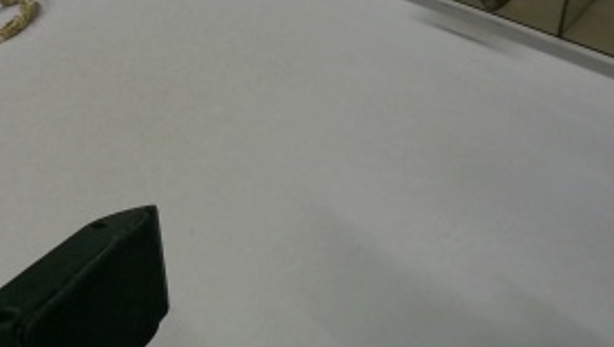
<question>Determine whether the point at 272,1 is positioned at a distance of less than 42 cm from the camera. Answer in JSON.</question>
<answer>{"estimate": true}</answer>
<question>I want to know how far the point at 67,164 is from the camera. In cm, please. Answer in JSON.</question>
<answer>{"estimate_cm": 20.3}</answer>
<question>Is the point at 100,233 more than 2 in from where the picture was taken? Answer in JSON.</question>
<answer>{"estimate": true}</answer>
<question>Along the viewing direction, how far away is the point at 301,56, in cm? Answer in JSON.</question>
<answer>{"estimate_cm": 20.8}</answer>
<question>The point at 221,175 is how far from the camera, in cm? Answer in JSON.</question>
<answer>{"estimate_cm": 17.8}</answer>
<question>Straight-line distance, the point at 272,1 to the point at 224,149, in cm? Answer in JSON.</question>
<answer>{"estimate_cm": 9.4}</answer>
